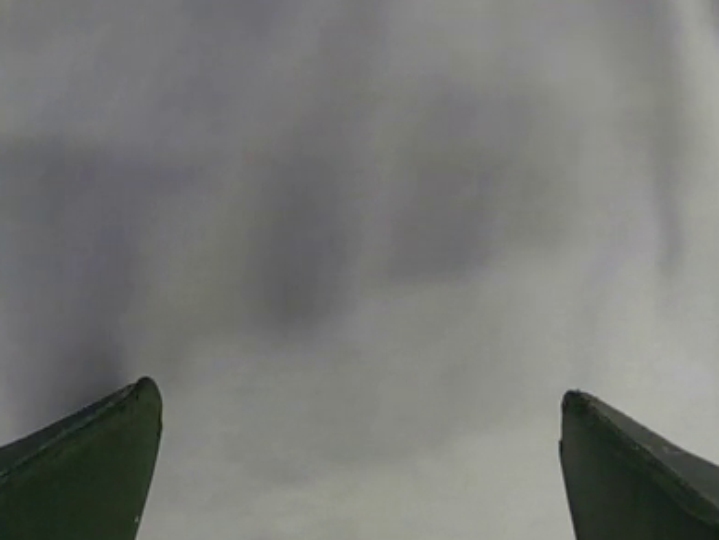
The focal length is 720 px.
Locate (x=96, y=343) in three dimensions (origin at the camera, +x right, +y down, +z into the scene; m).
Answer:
(-0.058, 0.017, 0.162)

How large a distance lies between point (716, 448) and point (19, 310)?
10.05 inches

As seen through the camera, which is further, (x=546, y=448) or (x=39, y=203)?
(x=546, y=448)

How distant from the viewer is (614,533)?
0.109m

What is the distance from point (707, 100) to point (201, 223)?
0.138 meters

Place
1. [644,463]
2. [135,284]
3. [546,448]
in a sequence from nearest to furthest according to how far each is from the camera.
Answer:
[644,463] < [135,284] < [546,448]

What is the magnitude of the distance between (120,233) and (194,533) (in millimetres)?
92

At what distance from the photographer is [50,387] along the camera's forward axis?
162 mm

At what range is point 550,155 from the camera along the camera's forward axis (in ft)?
0.605

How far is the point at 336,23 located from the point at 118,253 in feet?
0.215

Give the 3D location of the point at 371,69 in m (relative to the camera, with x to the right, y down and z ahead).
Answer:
(0.003, -0.043, 0.157)

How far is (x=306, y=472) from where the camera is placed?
202 millimetres

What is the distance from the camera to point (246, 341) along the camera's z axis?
0.176 meters

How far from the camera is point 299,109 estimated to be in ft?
0.509

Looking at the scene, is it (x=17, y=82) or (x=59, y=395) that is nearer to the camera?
(x=17, y=82)

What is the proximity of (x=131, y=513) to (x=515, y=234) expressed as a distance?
11.6 centimetres

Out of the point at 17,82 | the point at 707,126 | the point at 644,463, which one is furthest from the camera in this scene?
the point at 707,126

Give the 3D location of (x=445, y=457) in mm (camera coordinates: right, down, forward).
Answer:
(27, 58, 220)

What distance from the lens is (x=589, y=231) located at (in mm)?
200

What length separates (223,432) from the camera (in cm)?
18.5

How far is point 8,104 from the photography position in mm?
135

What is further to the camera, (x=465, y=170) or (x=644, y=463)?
(x=465, y=170)

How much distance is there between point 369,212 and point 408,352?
0.146ft
